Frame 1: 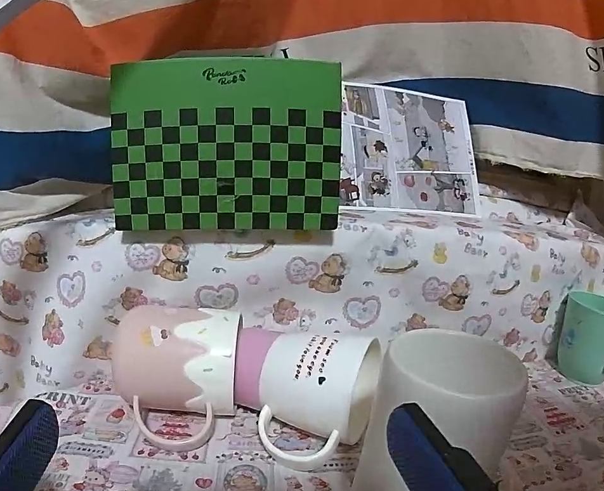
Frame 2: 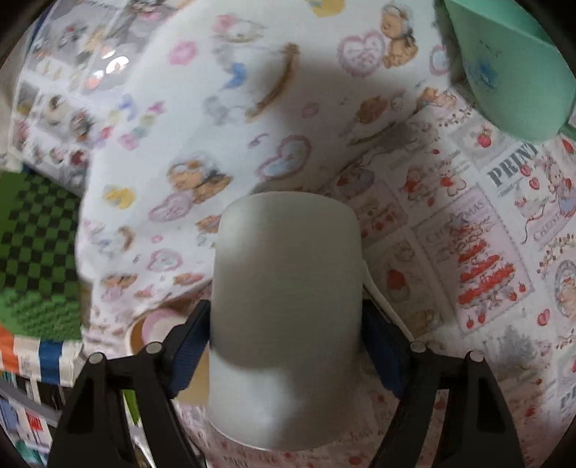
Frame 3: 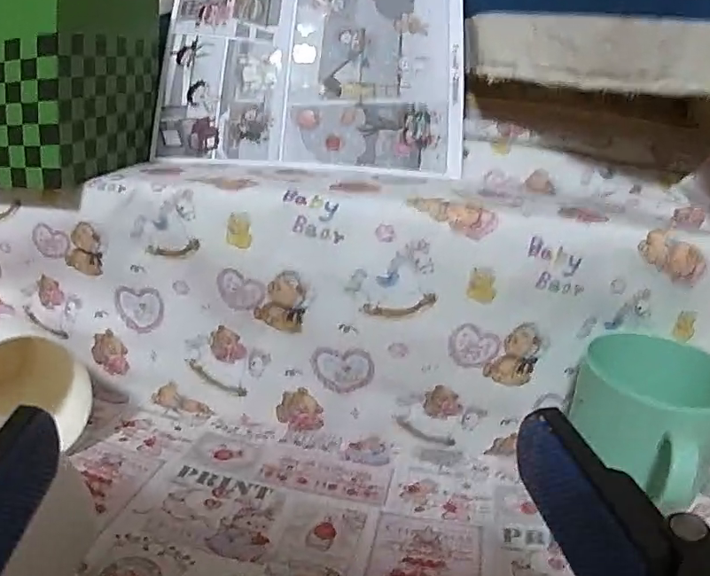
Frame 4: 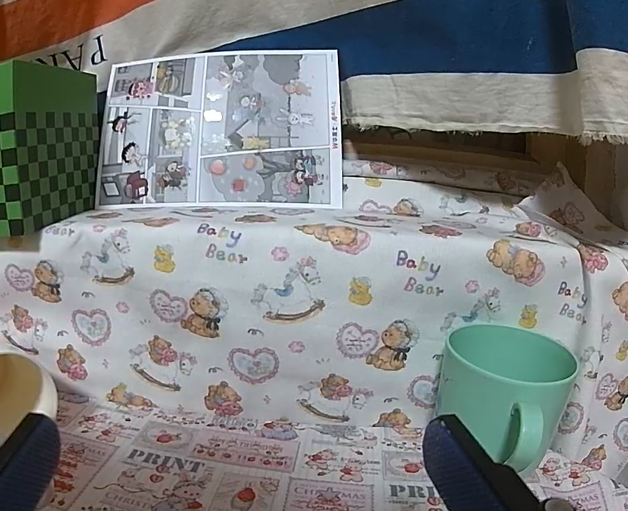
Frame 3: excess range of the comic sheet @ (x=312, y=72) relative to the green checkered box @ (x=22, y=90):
11.1cm
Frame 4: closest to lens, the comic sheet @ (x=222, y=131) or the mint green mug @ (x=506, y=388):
The mint green mug
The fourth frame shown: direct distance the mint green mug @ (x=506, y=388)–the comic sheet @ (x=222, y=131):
30.6cm
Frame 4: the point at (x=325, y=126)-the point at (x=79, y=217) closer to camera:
The point at (x=79, y=217)
